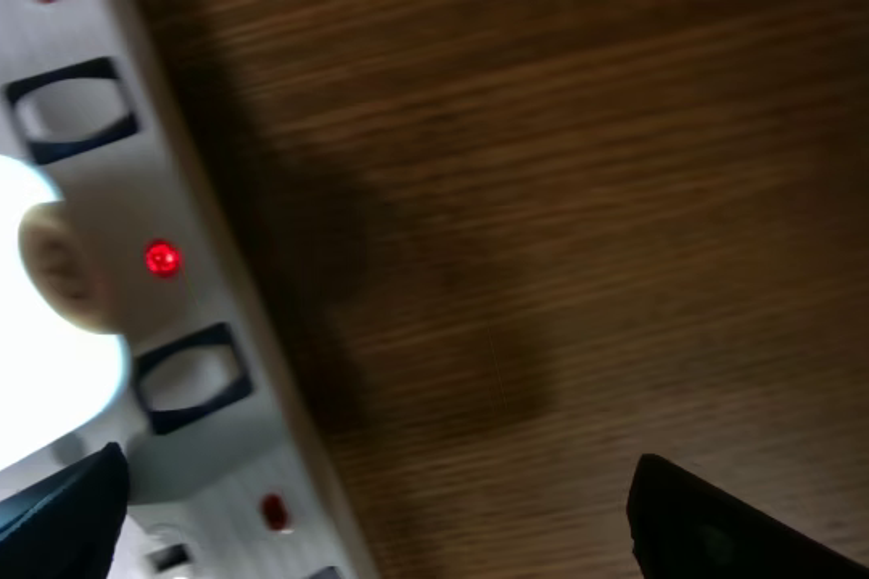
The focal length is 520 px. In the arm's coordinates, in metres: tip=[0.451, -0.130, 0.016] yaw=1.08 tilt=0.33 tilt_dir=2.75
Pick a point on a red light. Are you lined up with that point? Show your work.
Red light: pixel (161, 254)
Spot straight below the gripper: (383, 427)
Error right in the image ≈ -0.042 m
Error up in the image ≈ 0.040 m
Image right, in the arm's axes = (cos(yaw), sin(yaw)) = (cos(1.08), sin(1.08)) = (0.471, 0.882)
Image up, in the arm's axes = (-sin(yaw), cos(yaw)) = (-0.882, 0.471)
Move = error right × image right + error up × image up = -0.042 × (0.471, 0.882) + 0.040 × (-0.882, 0.471) = (-0.055, -0.018) m
Goal = tip + move = (0.451, -0.130) + (-0.055, -0.018) = (0.396, -0.148) m
Length of the move = √((-0.055)² + (-0.018)²) = 0.058 m
Lined up (within 0.02 m)? 0.058 ≥ 0.02, so no
